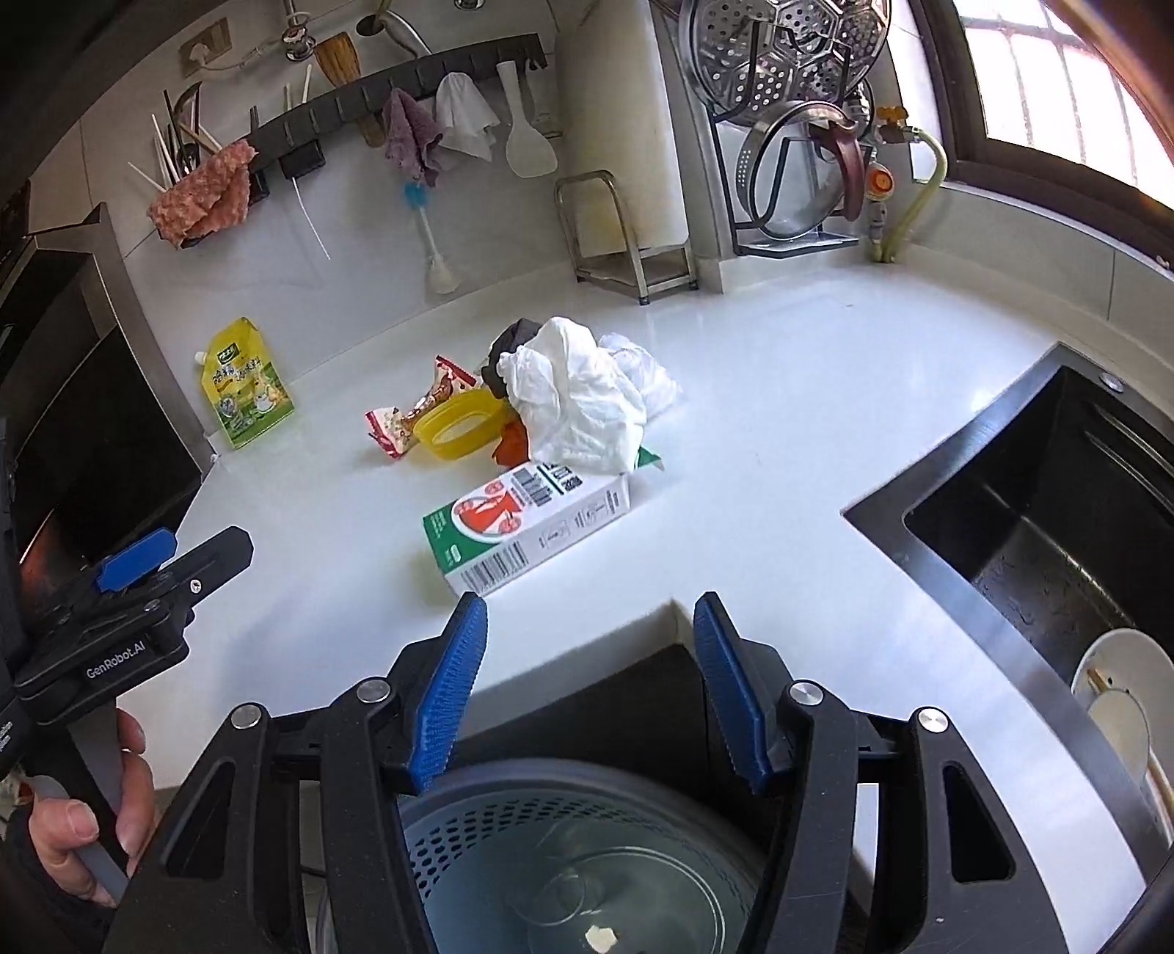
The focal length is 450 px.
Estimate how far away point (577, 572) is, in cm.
21.6
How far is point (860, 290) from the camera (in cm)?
42.0
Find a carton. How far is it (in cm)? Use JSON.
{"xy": [527, 528], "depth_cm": 20.8}
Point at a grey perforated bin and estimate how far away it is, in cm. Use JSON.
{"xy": [456, 828], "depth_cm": 22.7}
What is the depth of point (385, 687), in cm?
7.6
